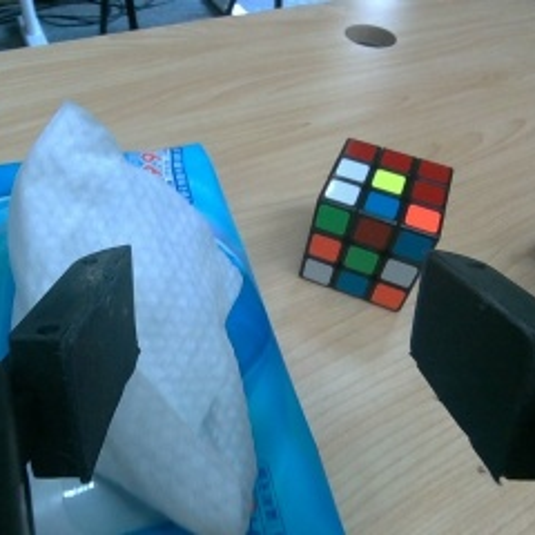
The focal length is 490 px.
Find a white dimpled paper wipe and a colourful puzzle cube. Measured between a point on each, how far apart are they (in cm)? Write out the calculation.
White dimpled paper wipe: pixel (92, 206), depth ≈ 14.3 cm
Colourful puzzle cube: pixel (384, 195), depth ≈ 22.5 cm
Gap in the image plane ≈ 11.3 cm
Depth gap = 22.5 - 14.3 = 8.2 cm
Straight-line distance = sqrt(gap in the image plane^2 + depth gap^2) = sqrt(11.3^2 + 8.2^2) = 14.0 cm
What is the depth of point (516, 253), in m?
0.285
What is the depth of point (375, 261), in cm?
23.3
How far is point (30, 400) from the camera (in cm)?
7.0
